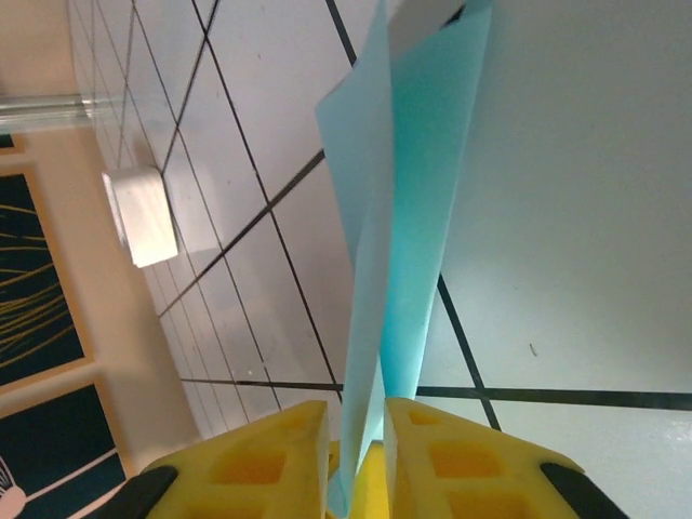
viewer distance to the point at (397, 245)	14.5 cm
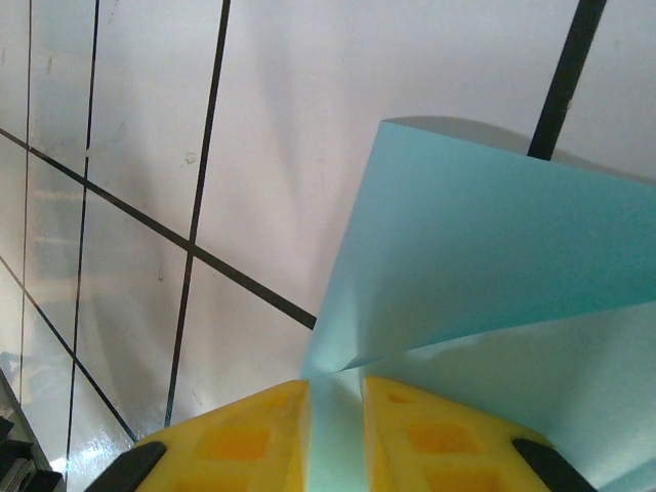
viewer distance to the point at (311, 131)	10.3 cm
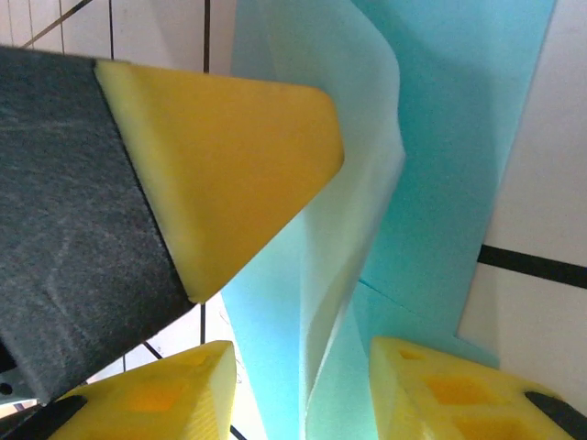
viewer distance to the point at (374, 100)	8.4 cm
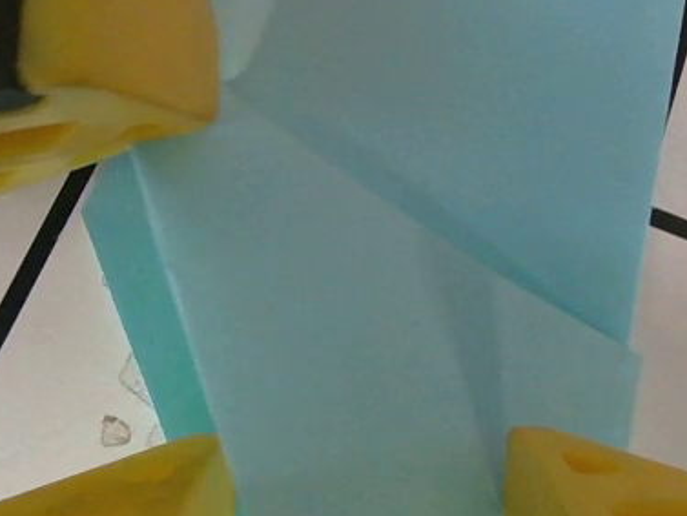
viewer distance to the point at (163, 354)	12.8 cm
